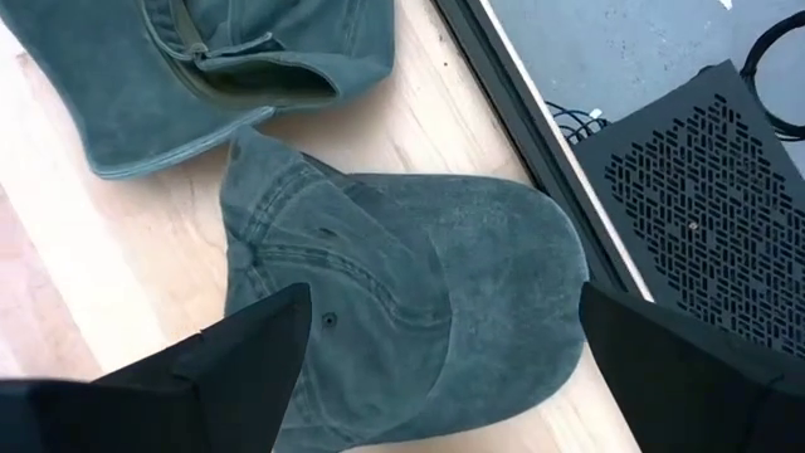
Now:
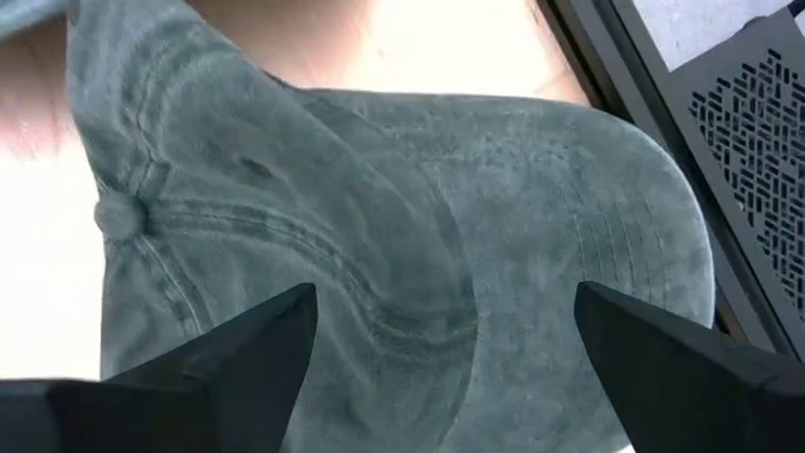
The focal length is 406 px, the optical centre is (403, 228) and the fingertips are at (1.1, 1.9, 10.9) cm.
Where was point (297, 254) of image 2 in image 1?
[346, 277]
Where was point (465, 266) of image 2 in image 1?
[444, 285]
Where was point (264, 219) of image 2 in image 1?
[325, 255]
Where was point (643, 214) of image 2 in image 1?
[548, 254]
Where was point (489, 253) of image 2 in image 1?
[458, 277]
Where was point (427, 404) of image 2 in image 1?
[423, 361]
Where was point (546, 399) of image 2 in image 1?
[493, 361]
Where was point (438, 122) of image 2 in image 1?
[430, 198]
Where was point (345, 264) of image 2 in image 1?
[377, 284]
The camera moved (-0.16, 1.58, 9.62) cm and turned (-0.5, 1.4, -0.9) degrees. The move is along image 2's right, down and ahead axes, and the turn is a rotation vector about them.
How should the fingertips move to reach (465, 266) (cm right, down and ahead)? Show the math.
In image 1: (444, 285)
Lens distortion: small
Corrected for the turn = (444, 285) rotated by (0.5, -1.4, 0.9) degrees = (433, 282)
Shift in x = 433 - 465 = -32 px
Pixels from centre = 433 - 403 = 30 px
Depth = (focal length · move right - pixels from centre · move ahead) / shift = (406 · (-0.16) - 30 · 9.62) / (-32) = (-64.96 - 288.6) / (-32) = -353.56 / (-32) = 11.0 cm
Right of the camera = (x - centre x) · depth / focal length = (465 - 403) · 11.0 / 406 = 1.7 cm
Down from the camera = (y - centre y) · depth / focal length = (266 - 228) · 11.0 / 406 = 1.0 cm
Offset = (right, down, depth) - fingertips = (1.7, 1.0, 11.0) - (1.1, 1.9, 10.9) = (0.6, -0.9, 0.1) cm
If I closed now, would that point be between the fingertips? yes
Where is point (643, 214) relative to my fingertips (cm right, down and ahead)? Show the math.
In image 1: (548, 254)
Lens distortion: small
Corrected for the turn = (548, 254) rotated by (0.5, -1.4, 0.9) degrees = (536, 252)
Shift in x = 536 - 643 = -107 px
Pixels from centre = 536 - 403 = 133 px
Depth = (focal length · move right - pixels from centre · move ahead) / shift = (406 · (-0.16) - 133 · 9.62) / (-107) = (-64.96 - 1279.46) / (-107) = -1344.42 / (-107) = 12.6 cm
Right of the camera = (x - centre x) · depth / focal length = (643 - 403) · 12.6 / 406 = 7.4 cm
Down from the camera = (y - centre y) · depth / focal length = (214 - 228) · 12.6 / 406 = -0.4 cm
Offset = (right, down, depth) - fingertips = (7.4, -0.4, 12.6) - (1.1, 1.9, 10.9) = (6.3, -2.3, 1.7) cm
If I closed now, would that point be between the fingertips? no
